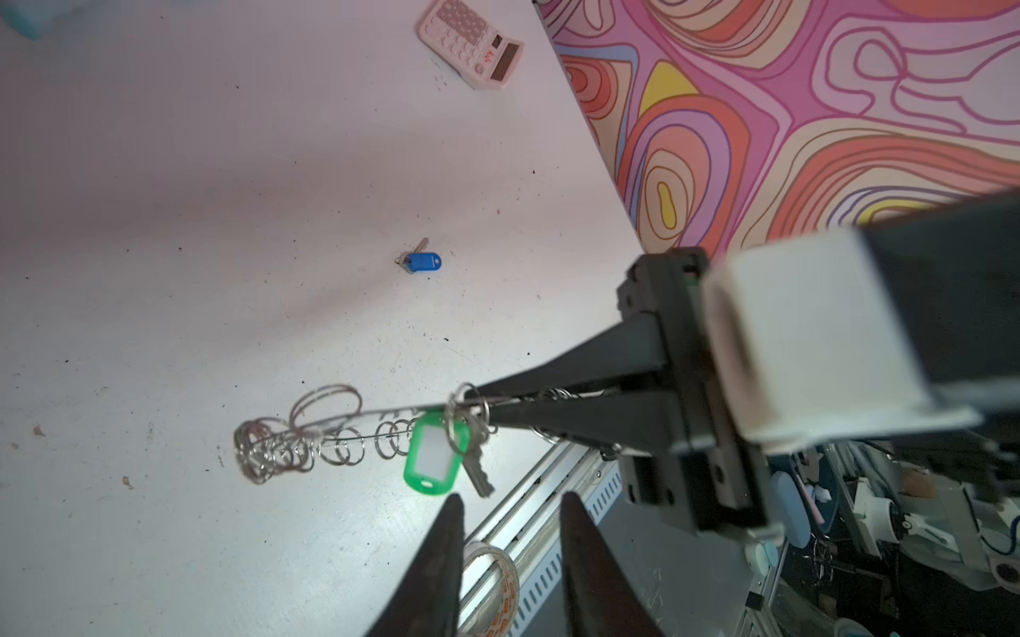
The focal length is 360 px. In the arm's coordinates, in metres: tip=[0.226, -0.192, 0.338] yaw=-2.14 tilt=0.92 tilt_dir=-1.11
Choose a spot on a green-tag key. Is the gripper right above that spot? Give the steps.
Green-tag key: at (433, 460)
Where the gripper would land: (416, 485)
Error right in the picture ~ 0.002 m
Error up in the picture ~ 0.011 m
Picture right, in the arm's axes = (cos(yaw), sin(yaw)) = (cos(-2.14), sin(-2.14)) = (-0.539, -0.842)
Picture up, in the arm's axes = (-sin(yaw), cos(yaw)) = (0.842, -0.539)
Move = error right * picture right + error up * picture up = 0.002 * (-0.539, -0.842) + 0.011 * (0.842, -0.539) = (0.008, -0.008) m
New position = tip + move = (0.226, -0.192) + (0.008, -0.008) = (0.234, -0.200) m
Distance to move = sqrt(0.008**2 + (-0.008)**2) = 0.011 m
Lined up (within 0.02 m)? 0.011 < 0.02, so yes
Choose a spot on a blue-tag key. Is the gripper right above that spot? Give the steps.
Blue-tag key: at (423, 261)
Where the gripper would land: (416, 485)
Error right in the picture ~ 0.084 m
Error up in the picture ~ 0.209 m
Picture right, in the arm's axes = (cos(yaw), sin(yaw)) = (cos(-2.14), sin(-2.14)) = (-0.539, -0.842)
Picture up, in the arm's axes = (-sin(yaw), cos(yaw)) = (0.842, -0.539)
Move = error right * picture right + error up * picture up = 0.084 * (-0.539, -0.842) + 0.209 * (0.842, -0.539) = (0.131, -0.183) m
New position = tip + move = (0.226, -0.192) + (0.131, -0.183) = (0.357, -0.375) m
Distance to move = sqrt(0.131**2 + (-0.183)**2) = 0.225 m
Lined up (within 0.02 m)? 0.225 >= 0.02, so no
